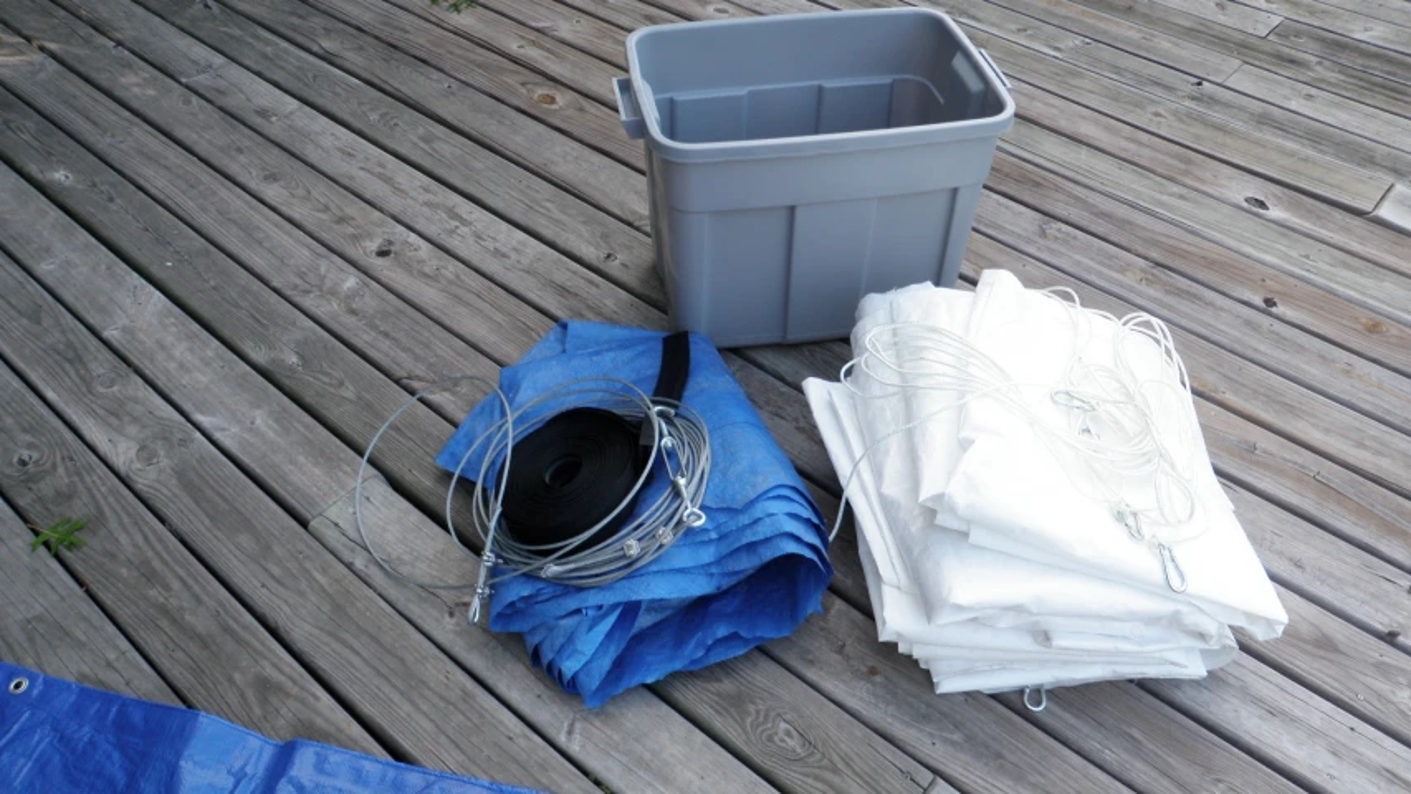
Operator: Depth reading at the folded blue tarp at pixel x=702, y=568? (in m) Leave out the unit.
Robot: 1.73
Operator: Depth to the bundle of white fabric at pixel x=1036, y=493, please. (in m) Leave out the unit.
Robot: 1.60
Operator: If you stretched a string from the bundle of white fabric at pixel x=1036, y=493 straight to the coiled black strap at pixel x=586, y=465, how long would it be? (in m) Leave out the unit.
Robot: 0.60
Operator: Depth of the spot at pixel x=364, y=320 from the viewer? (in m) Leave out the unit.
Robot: 2.22
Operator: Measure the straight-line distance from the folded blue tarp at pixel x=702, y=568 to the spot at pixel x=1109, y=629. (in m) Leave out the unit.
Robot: 0.51
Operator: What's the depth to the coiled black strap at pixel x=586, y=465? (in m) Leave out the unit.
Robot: 1.80
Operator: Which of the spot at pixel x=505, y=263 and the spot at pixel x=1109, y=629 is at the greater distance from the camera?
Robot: spot at pixel x=505, y=263
